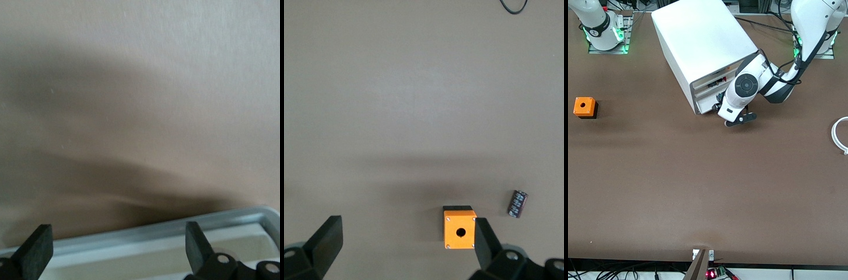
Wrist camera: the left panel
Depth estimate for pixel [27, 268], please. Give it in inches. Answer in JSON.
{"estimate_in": 4.4}
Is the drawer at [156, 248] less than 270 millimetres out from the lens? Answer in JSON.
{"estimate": true}
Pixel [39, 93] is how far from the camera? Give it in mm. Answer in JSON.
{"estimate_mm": 165}
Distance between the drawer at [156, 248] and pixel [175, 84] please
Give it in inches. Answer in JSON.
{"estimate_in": 5.4}
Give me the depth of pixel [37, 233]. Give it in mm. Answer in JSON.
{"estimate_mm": 132}
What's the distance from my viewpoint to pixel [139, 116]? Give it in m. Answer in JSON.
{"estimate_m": 0.174}
